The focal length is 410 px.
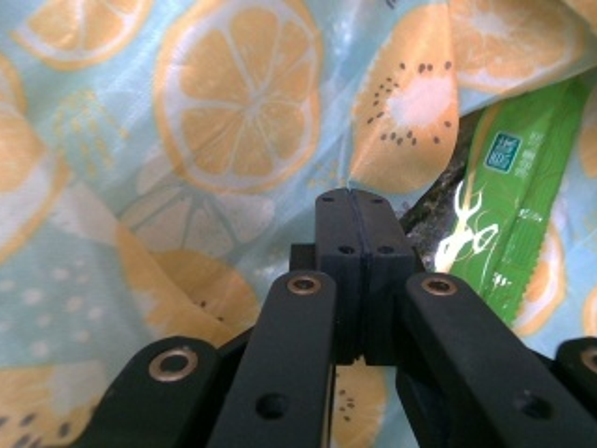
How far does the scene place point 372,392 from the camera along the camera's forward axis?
118 mm

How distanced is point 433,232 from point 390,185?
0.066 feet

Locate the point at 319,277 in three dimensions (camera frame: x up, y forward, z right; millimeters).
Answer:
(-10, 76, 4)

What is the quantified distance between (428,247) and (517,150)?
1.63 inches

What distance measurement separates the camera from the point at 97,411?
0.053 meters

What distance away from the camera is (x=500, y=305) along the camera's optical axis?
108 mm

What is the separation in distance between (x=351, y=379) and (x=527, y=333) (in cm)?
5.5

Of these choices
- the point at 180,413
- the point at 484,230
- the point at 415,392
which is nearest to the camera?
the point at 180,413

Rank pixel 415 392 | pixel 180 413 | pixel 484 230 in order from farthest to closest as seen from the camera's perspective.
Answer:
pixel 484 230
pixel 415 392
pixel 180 413

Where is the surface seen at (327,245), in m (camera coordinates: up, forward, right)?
(-0.005, 0.086, 0.006)

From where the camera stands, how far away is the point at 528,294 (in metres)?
0.122

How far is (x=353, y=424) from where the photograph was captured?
117 mm

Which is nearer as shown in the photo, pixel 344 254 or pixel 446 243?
pixel 344 254

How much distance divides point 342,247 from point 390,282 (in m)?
0.012

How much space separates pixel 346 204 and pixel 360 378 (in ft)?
0.172

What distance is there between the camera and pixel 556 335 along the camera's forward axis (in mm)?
117

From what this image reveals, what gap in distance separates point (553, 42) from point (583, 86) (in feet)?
0.067

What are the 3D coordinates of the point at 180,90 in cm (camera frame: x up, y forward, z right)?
(4.4, 13.7, -3.9)

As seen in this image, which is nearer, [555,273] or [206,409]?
[206,409]

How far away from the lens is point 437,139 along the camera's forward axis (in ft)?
0.380

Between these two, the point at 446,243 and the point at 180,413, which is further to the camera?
the point at 446,243

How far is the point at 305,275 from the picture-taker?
77 millimetres

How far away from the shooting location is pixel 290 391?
0.051 metres
